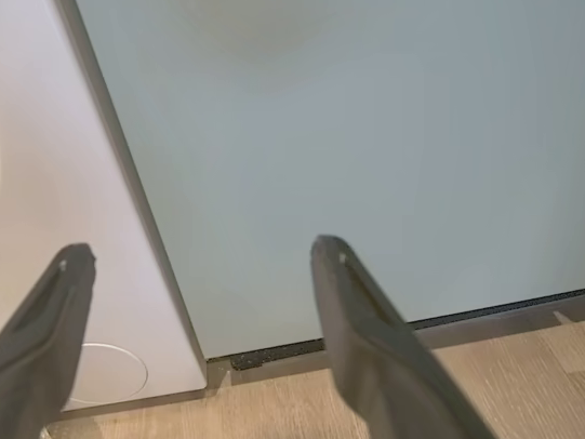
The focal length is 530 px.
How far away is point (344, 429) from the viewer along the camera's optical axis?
1.926 ft

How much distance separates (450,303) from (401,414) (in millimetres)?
519

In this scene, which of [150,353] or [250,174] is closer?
[250,174]

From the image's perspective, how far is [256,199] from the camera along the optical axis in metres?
0.44

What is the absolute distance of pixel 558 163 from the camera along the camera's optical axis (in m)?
0.48

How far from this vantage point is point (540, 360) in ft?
2.06

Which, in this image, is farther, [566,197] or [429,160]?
[566,197]

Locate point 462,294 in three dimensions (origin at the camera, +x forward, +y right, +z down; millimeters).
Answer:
(564, 168, 75)

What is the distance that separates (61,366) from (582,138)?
1.575 feet

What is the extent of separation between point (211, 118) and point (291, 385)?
1.202 feet

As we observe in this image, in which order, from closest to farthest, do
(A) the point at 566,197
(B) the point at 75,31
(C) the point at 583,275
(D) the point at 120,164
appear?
(B) the point at 75,31
(D) the point at 120,164
(A) the point at 566,197
(C) the point at 583,275

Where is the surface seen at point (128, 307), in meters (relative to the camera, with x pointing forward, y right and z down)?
(0.497, -0.158, 0.087)

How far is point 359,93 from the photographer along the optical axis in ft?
1.30

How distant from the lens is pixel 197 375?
58.5 centimetres

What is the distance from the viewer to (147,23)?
1.090 feet

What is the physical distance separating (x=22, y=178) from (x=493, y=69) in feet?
1.21

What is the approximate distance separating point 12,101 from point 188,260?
203mm

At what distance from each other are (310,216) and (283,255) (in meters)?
0.05

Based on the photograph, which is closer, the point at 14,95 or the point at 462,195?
the point at 14,95

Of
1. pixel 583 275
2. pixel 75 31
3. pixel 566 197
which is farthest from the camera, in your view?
pixel 583 275

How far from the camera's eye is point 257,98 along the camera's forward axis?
0.38 metres

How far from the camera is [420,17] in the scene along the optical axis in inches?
14.54

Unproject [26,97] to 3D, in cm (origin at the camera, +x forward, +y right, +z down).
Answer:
(34.7, -18.8, -8.6)
